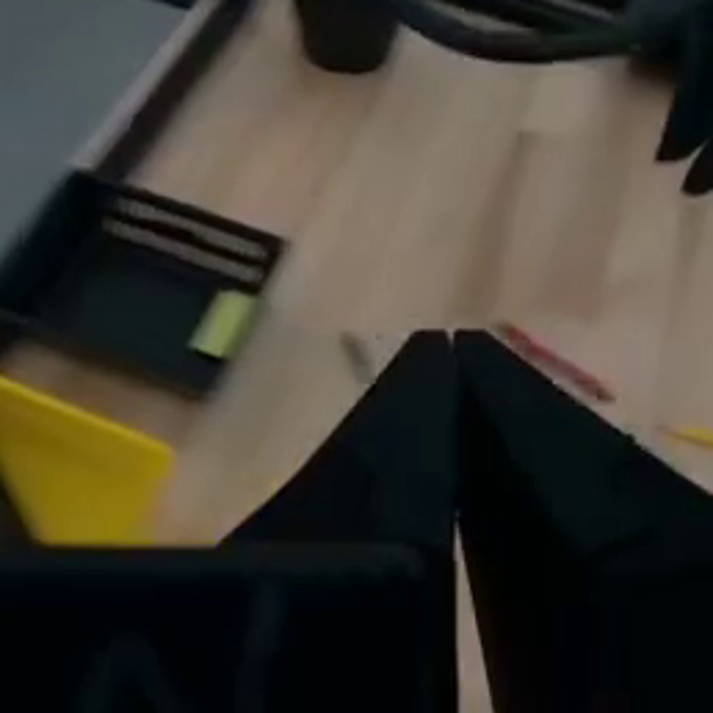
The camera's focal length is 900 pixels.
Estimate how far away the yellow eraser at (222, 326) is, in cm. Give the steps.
Real size ≈ 4.6 cm
Opposite edges: (208, 356), (240, 291)
Size in the image = √((240 − 208)² + (356 − 291)²) = 72 px
Distance from the camera = focal length × real size ÷ size in the image = 900 × 4.6 ÷ 72 = 57.5 cm
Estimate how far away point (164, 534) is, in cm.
49.0
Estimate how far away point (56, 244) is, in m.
0.566
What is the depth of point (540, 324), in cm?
59.4
